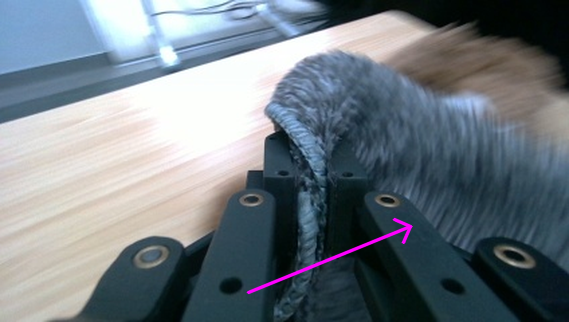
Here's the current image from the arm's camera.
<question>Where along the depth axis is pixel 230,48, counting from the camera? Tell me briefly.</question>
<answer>Approximately 165.2 centimetres.</answer>
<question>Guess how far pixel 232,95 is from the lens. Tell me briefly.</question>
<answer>Close to 37.4 centimetres.</answer>
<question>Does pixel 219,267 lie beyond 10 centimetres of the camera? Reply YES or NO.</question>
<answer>NO</answer>
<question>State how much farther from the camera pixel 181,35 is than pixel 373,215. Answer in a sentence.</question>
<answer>My estimate is 166.1 centimetres.</answer>
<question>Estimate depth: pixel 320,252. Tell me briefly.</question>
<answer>About 8.8 centimetres from the camera.</answer>
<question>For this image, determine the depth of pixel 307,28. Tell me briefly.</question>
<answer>181.3 centimetres from the camera.</answer>
